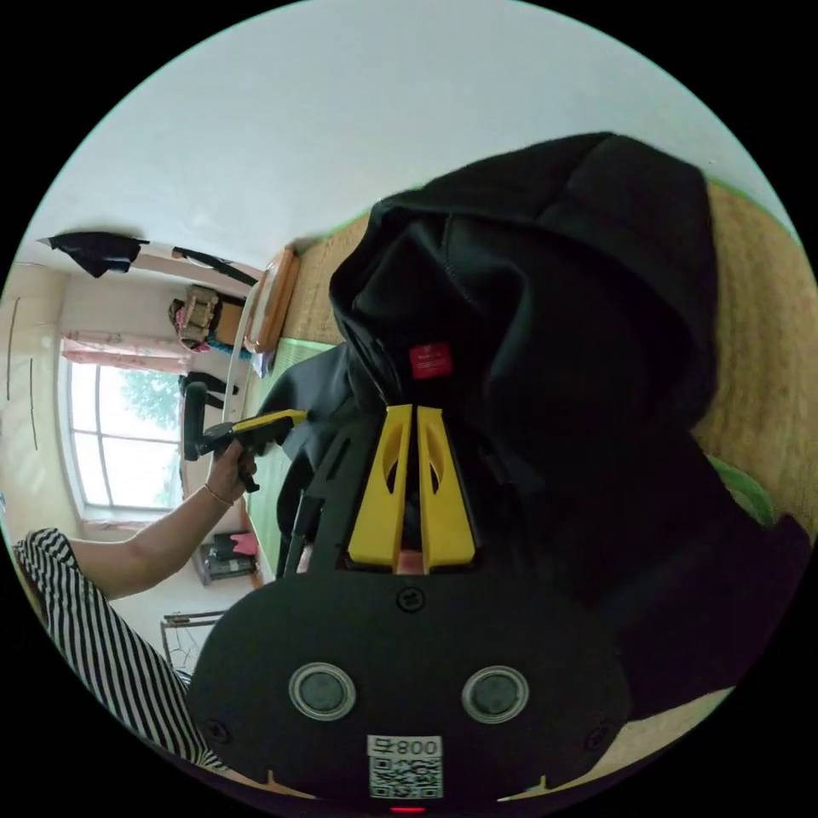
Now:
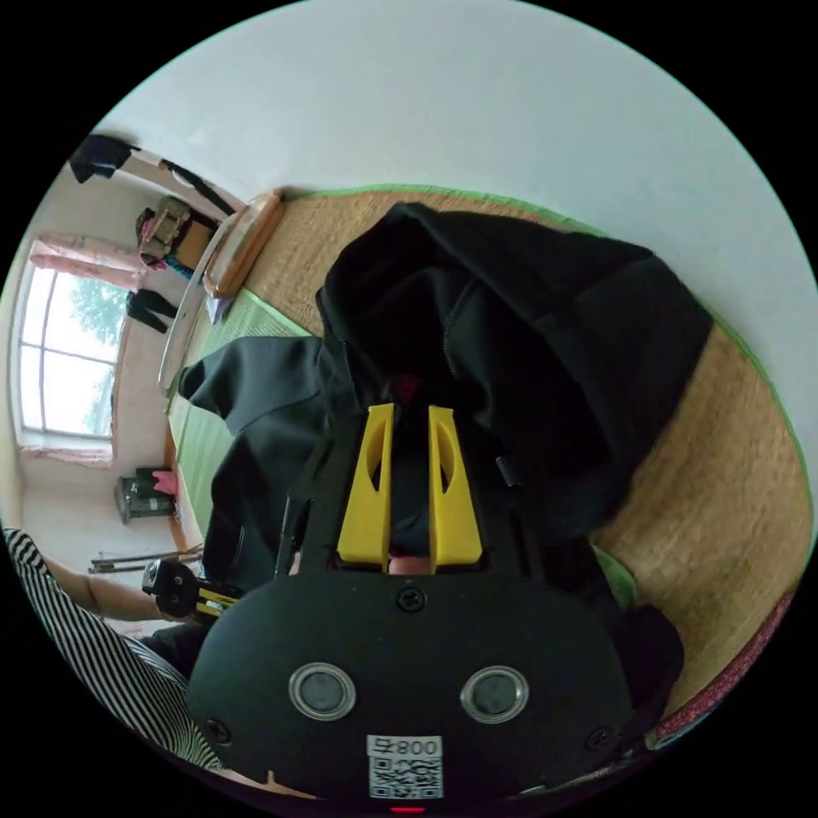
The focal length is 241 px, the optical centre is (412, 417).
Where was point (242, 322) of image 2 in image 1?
[286, 365]
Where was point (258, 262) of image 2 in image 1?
[289, 312]
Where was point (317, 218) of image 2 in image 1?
[328, 255]
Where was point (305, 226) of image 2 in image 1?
[320, 266]
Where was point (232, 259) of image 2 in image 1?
[264, 315]
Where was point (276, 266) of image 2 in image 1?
[305, 307]
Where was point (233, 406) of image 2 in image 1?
[289, 438]
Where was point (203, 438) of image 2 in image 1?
[268, 482]
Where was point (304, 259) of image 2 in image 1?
[327, 290]
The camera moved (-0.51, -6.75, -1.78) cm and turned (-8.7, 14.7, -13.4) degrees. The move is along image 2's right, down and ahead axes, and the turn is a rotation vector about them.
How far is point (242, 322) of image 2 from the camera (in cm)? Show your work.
Same point in image 1: (286, 365)
Lens distortion: too large to triangulate
Depth ≈ 40.7 cm
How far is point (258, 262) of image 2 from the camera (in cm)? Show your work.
Same point in image 1: (289, 312)
Lens distortion: too large to triangulate
Depth ≈ 41.2 cm
